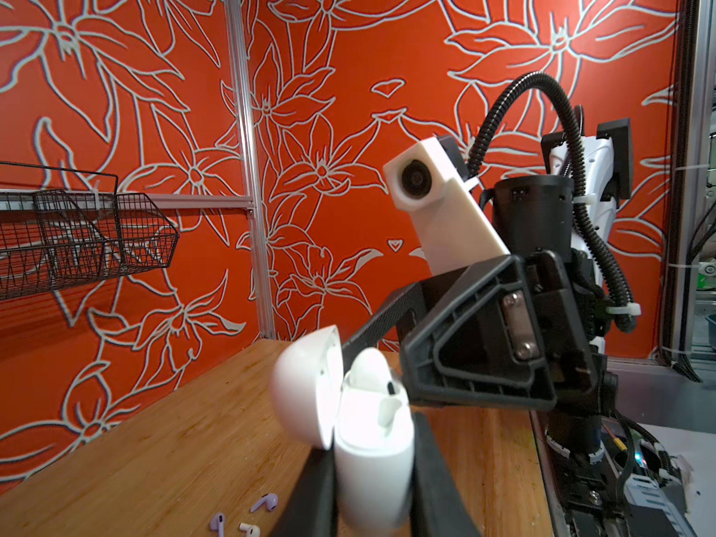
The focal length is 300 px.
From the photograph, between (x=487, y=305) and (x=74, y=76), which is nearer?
(x=487, y=305)

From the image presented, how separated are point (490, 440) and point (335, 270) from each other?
557 mm

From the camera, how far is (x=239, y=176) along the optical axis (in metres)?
0.897

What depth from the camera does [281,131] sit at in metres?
0.872

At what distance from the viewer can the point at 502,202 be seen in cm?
22.4

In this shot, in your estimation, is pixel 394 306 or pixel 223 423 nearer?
pixel 394 306

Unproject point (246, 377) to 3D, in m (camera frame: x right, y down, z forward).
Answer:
(-0.252, 0.233, 0.711)

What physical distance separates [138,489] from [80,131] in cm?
55.8

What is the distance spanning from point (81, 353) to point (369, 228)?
0.636 metres

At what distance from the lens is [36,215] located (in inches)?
19.73

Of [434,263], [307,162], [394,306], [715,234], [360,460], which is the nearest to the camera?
[360,460]

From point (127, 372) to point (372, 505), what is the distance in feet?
2.460

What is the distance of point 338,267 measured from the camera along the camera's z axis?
0.877 m

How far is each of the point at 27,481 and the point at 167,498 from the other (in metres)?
0.240

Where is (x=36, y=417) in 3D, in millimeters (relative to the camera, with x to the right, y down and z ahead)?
(-516, 224, 518)

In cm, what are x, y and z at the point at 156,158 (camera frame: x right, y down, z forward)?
(-44.0, -22.7, 67.5)

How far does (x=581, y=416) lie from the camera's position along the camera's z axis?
1.279 ft

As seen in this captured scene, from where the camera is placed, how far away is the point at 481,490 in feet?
1.242

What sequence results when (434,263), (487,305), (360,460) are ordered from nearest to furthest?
(360,460) < (487,305) < (434,263)

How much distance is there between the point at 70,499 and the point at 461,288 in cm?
60.3

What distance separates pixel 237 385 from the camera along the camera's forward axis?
2.249 ft

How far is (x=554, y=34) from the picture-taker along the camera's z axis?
23.18 inches

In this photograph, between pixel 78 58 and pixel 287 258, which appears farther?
pixel 287 258
